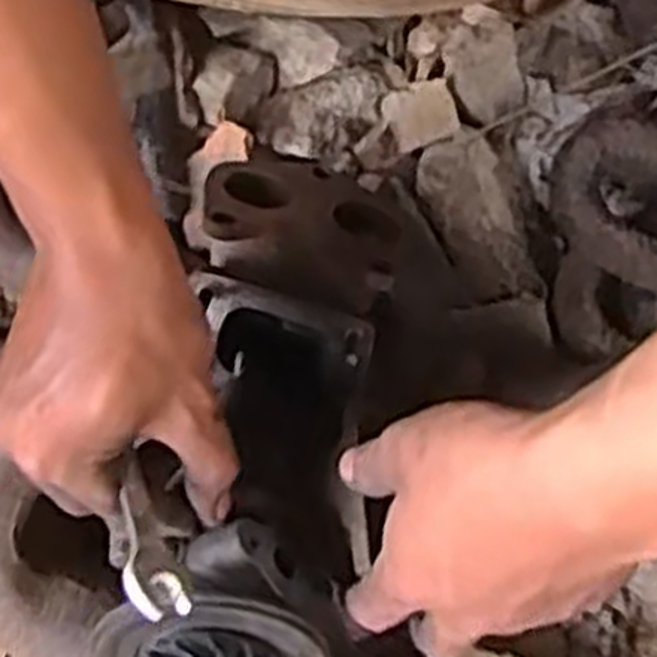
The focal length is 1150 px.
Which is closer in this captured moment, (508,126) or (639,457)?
(639,457)

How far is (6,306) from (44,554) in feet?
0.576

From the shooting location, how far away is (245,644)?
465 mm

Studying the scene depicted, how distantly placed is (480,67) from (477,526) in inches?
12.86

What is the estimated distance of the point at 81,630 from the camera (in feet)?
1.703

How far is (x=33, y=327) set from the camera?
42.2 cm

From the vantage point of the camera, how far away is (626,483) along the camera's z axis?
1.131 feet

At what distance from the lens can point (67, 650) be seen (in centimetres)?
51.6

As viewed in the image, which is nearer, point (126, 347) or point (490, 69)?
point (126, 347)

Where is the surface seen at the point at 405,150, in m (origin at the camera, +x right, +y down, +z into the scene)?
(0.043, -0.102, 0.654)

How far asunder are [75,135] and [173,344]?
0.291ft

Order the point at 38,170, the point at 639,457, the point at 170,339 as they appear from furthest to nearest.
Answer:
the point at 170,339, the point at 38,170, the point at 639,457

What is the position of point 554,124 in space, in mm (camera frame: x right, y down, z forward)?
(127, -116, 660)

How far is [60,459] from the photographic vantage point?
1.357 ft

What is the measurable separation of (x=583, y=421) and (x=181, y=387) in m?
0.148

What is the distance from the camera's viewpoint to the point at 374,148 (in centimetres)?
65.5

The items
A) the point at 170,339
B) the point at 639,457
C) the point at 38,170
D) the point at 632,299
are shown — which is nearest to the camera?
the point at 639,457

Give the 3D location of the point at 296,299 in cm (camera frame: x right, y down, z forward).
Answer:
(-1.6, -1.4, 54.9)

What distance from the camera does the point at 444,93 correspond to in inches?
25.43

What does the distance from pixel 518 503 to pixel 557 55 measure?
1.206 feet

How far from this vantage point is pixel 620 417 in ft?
1.115

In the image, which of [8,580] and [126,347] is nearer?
[126,347]

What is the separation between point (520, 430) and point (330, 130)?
31.2cm
